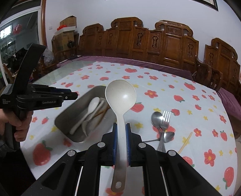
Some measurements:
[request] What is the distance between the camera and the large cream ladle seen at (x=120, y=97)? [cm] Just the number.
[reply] 15.7
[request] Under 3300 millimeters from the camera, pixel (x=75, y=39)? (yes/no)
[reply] yes
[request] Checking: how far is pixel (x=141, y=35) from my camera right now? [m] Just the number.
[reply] 1.122
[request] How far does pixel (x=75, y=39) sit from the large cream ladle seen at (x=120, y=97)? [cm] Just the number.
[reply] 228.3
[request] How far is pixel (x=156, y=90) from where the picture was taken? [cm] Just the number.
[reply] 41.6
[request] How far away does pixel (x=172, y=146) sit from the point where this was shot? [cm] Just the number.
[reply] 20.1
